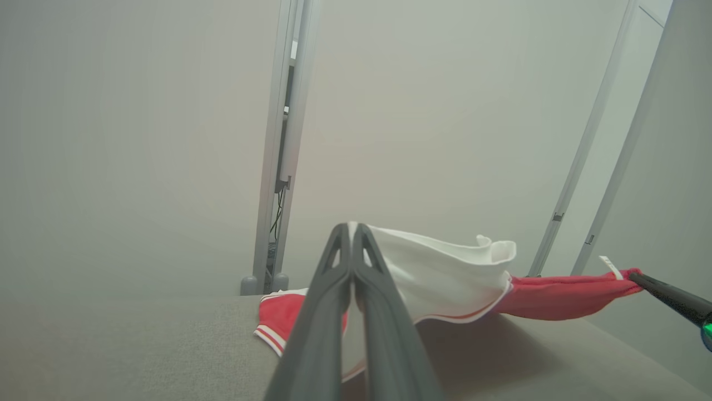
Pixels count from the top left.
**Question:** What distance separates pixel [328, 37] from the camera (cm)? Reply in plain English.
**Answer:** The distance from the camera to pixel [328, 37] is 58.0cm.

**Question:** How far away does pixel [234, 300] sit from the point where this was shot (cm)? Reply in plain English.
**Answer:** In camera coordinates, pixel [234, 300] has a depth of 41.1cm.

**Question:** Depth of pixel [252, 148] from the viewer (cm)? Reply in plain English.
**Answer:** From where the picture was taken, pixel [252, 148] is about 58.9cm away.

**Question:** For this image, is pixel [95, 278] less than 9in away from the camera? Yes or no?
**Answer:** No

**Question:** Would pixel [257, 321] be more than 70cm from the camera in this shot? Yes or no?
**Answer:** No

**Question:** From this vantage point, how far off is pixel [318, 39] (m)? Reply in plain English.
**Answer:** Seen from the camera, pixel [318, 39] lies at a depth of 0.574m.

